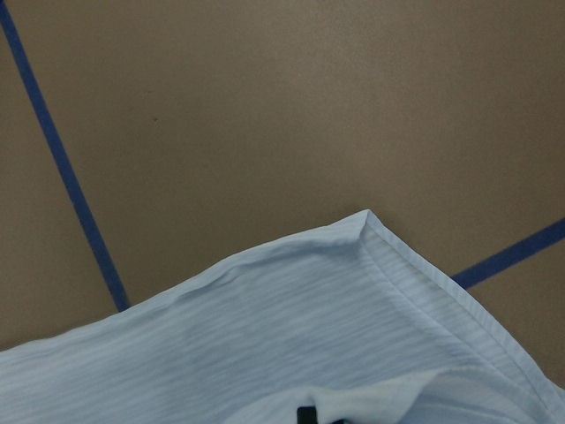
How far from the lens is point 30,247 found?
0.931ft

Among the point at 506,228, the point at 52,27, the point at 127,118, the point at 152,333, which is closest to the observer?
the point at 506,228

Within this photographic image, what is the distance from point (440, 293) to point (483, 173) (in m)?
0.075

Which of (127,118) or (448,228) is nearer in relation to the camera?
(448,228)

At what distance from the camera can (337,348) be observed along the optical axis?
0.781ft

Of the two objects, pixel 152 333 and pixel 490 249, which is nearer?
pixel 490 249

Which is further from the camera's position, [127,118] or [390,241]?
[127,118]

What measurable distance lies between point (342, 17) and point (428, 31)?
0.185 feet

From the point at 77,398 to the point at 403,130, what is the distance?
0.267 m

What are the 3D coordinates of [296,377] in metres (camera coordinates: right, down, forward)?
(0.007, 0.098, 0.239)

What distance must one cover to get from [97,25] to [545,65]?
0.303 meters

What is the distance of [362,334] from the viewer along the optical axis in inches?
9.33

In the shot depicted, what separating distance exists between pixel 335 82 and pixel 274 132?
0.051 m

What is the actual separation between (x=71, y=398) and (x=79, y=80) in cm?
21.8

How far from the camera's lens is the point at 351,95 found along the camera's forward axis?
26.1 cm

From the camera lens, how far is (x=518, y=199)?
0.234 meters

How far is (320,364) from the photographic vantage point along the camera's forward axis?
0.782 feet

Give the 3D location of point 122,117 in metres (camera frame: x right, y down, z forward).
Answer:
(-0.113, -0.065, 0.287)

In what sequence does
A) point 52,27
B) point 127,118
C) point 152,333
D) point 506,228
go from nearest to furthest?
point 506,228, point 152,333, point 127,118, point 52,27

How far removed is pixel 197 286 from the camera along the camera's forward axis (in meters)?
0.258

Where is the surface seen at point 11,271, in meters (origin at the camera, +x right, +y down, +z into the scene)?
(-0.189, 0.042, 0.284)

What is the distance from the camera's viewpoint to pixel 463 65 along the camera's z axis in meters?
0.250

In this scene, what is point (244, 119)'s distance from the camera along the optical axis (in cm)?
27.1
